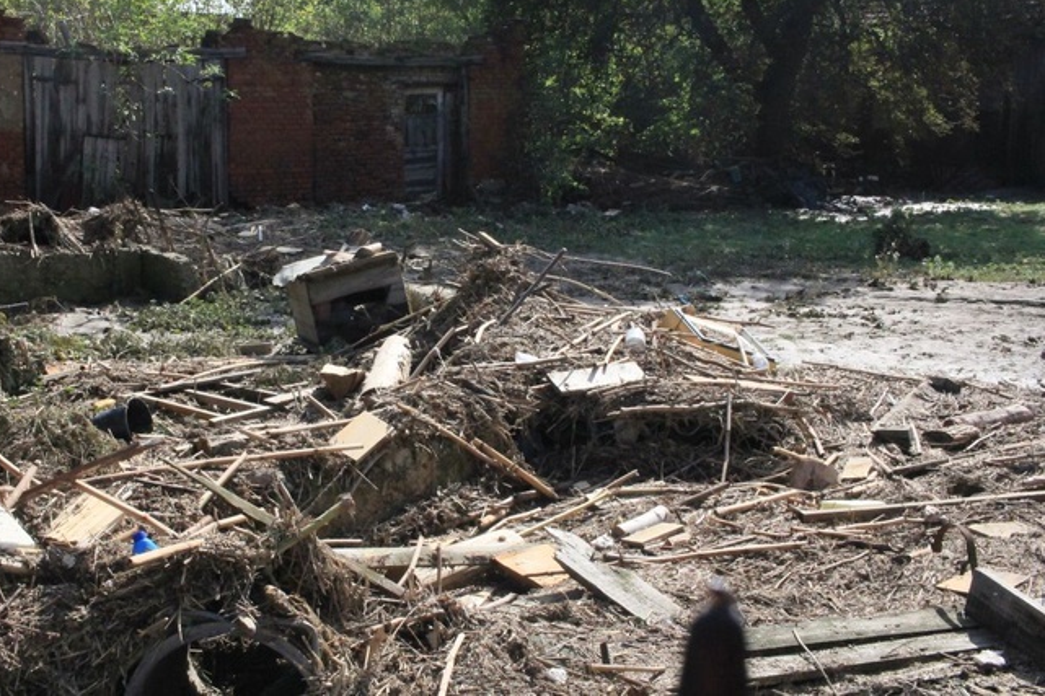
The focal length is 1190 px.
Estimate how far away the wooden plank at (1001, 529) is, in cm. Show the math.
Endpoints: (972, 531), (1035, 528)
Actual size ≈ 28.5 cm
Size in the image = √((1035 − 972)² + (531 − 528)²) = 63 px
Distance from the camera = focal length × actual size ÷ size in the image = 1190 × 28.5 ÷ 63 = 538.3 cm
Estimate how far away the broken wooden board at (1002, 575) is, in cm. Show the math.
Endpoints: (937, 588), (1028, 576)
Actual size ≈ 37.1 cm
Size in the image = √((1028 − 937)² + (588 − 576)²) = 92 px
Distance from the camera = focal length × actual size ÷ size in the image = 1190 × 37.1 ÷ 92 = 479.9 cm
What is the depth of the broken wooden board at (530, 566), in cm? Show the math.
Endpoints: (494, 565), (561, 565)
Actual size ≈ 29.1 cm
Size in the image = 561 − 494 = 67 px
Distance from the camera = focal length × actual size ÷ size in the image = 1190 × 29.1 ÷ 67 = 516.9 cm
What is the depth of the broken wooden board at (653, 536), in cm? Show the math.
Endpoints: (625, 545), (681, 524)
Actual size ≈ 27.5 cm
Size in the image = √((681 − 625)² + (545 − 524)²) = 60 px
Distance from the camera = focal length × actual size ÷ size in the image = 1190 × 27.5 ÷ 60 = 545.4 cm
